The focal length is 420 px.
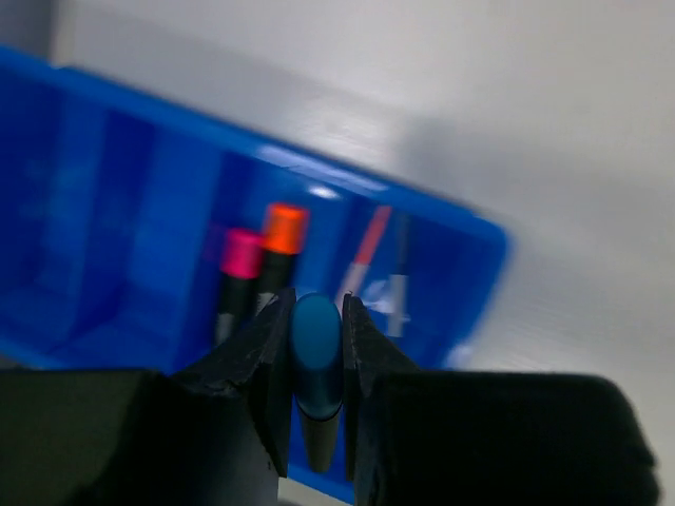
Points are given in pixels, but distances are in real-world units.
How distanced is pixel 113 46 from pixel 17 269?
0.195 m

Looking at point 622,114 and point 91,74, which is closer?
point 622,114

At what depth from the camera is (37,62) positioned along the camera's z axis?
0.236 m

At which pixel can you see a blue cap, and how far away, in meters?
[316,337], 0.102 meters

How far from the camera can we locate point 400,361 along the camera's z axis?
8.3 centimetres

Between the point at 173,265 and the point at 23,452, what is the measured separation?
328 mm

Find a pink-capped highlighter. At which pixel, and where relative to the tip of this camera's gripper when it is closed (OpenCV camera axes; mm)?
(240,258), offset (-65, -15, 158)

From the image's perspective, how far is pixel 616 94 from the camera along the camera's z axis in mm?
260

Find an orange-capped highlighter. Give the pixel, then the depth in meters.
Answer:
(285, 232), 0.297 meters

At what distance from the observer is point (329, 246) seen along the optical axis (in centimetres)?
31.0

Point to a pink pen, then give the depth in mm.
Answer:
(369, 245), 303 mm

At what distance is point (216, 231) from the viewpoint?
0.942ft

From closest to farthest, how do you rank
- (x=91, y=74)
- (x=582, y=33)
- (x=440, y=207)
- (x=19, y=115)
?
1. (x=440, y=207)
2. (x=582, y=33)
3. (x=19, y=115)
4. (x=91, y=74)

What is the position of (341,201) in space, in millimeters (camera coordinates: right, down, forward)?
(3, -40, 302)

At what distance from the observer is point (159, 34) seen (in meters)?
0.303

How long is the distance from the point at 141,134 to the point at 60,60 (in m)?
0.101

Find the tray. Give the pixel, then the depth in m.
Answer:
[128,190], 0.308 m

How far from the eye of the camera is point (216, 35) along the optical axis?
29.6 centimetres

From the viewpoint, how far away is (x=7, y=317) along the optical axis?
305mm

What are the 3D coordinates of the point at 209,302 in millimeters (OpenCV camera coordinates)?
(-99, 35, 318)

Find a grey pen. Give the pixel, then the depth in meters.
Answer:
(400, 285), 0.301 meters

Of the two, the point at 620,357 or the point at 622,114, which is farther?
the point at 620,357

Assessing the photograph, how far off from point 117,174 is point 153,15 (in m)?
0.121
